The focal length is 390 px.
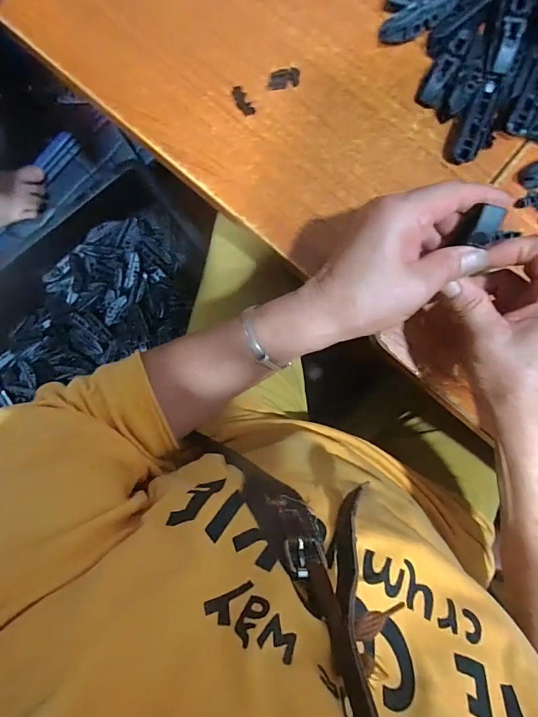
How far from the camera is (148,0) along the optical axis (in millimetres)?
376

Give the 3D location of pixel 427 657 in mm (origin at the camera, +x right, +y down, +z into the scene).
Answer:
(86, 161, 211)

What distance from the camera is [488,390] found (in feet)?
0.888

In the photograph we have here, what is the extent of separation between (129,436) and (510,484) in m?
0.278

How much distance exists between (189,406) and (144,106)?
0.291m

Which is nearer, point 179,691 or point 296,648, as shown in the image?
point 179,691

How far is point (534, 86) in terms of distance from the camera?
1.123ft

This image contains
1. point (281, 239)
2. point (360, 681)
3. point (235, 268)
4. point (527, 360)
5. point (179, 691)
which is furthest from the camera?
point (235, 268)

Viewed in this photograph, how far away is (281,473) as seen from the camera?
0.940ft

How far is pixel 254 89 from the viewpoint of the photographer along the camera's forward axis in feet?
1.196

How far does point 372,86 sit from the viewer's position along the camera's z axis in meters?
0.362

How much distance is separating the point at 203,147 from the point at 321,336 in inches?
9.30

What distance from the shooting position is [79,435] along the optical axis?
22.8cm

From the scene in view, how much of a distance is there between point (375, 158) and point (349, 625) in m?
0.361

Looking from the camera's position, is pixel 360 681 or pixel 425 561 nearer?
pixel 360 681

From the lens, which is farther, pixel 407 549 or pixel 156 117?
pixel 156 117

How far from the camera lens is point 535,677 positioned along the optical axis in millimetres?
217

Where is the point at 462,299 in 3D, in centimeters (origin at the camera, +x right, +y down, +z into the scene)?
(13.6, -4.1, 27.4)

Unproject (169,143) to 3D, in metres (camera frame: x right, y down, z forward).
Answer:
(-0.093, -0.202, 0.367)

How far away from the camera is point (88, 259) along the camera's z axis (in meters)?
0.734

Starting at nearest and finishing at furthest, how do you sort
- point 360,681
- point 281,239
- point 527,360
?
point 360,681 → point 527,360 → point 281,239

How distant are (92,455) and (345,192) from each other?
0.986 feet

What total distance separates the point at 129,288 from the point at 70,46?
395mm
